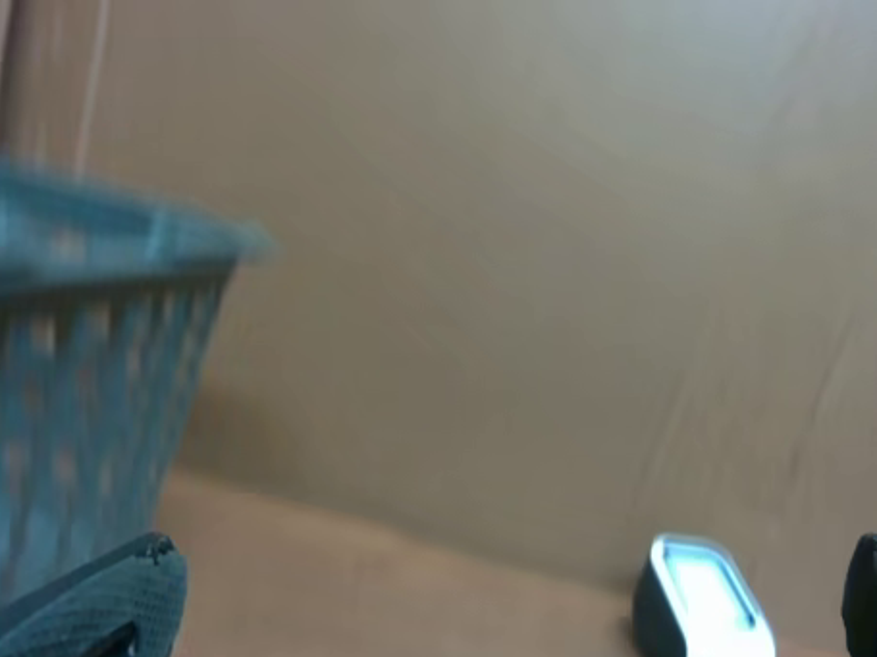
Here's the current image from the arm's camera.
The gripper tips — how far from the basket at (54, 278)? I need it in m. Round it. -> The distance from the fingertips to the basket is 0.21 meters.
